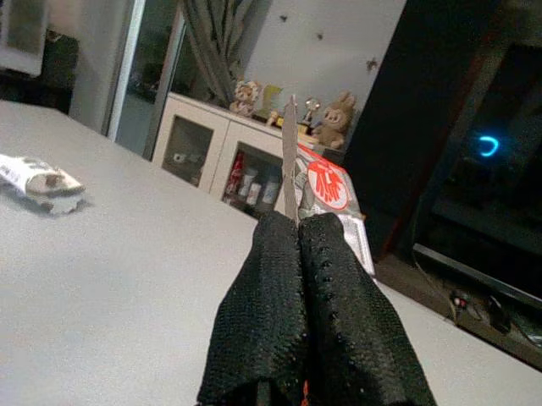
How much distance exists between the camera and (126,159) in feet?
2.988

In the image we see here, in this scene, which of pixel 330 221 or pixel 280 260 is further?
pixel 330 221

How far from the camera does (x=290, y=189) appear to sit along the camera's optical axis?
0.434ft

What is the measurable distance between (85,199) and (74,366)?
1.239ft

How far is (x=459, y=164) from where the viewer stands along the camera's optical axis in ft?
3.417

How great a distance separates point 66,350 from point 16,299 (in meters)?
0.087

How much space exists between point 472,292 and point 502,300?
0.260 feet

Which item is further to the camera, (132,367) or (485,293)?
(485,293)

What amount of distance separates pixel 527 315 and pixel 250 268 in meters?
1.216

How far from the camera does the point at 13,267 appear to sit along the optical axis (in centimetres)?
37.2

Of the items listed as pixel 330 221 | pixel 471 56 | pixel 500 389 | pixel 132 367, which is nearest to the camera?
pixel 330 221

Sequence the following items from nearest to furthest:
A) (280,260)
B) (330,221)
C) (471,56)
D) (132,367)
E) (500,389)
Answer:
(280,260)
(330,221)
(132,367)
(500,389)
(471,56)

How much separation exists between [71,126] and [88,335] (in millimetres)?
944

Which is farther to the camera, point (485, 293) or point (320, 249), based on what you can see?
point (485, 293)

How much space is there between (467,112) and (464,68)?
16.4cm

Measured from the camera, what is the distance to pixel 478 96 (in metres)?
1.001

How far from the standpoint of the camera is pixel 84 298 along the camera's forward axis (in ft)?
1.189

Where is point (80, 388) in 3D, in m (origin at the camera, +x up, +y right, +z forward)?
(-0.147, -0.147, 0.264)

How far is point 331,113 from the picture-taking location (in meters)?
1.355

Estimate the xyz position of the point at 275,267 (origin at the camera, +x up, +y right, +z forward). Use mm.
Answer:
(-14, 1, 68)

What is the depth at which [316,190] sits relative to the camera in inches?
5.85

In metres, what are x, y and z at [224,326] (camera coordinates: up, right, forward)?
(-0.022, -0.008, 0.061)

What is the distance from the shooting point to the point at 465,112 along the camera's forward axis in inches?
40.20
